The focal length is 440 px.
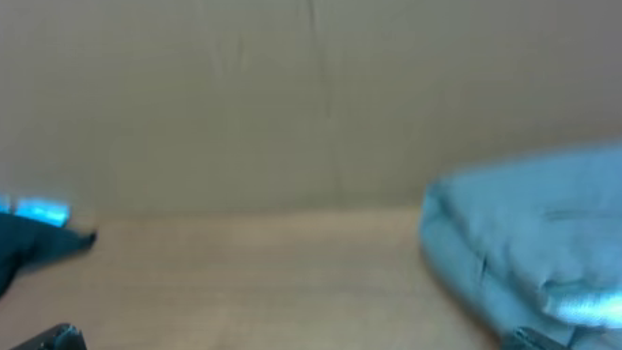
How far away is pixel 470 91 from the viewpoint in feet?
1.873

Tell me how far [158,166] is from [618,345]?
2.018 feet

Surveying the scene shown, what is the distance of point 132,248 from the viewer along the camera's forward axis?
672mm

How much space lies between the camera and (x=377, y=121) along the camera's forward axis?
0.608 m

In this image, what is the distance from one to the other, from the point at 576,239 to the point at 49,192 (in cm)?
79.5

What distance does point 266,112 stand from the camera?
2.037 feet

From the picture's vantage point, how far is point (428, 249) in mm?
519

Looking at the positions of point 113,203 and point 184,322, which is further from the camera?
point 113,203

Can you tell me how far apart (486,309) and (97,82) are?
0.583 m

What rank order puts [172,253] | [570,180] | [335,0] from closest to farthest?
1. [570,180]
2. [335,0]
3. [172,253]

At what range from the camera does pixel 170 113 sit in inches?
25.29

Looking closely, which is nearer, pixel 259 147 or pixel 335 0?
pixel 335 0

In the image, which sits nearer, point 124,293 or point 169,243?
point 124,293

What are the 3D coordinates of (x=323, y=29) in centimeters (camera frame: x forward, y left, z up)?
(55.2, -1.5, 18.0)

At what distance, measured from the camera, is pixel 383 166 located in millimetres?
642

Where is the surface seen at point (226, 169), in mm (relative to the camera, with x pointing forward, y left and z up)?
(680, 131, 8)

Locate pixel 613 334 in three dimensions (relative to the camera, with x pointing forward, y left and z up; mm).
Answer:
(363, -245, -129)

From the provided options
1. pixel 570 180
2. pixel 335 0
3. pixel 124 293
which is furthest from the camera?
pixel 124 293

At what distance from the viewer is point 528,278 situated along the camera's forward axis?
372mm

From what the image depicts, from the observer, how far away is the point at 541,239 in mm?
416

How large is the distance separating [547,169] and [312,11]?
328 millimetres

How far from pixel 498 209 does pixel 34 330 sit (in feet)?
1.908

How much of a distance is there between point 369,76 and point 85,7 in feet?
1.267
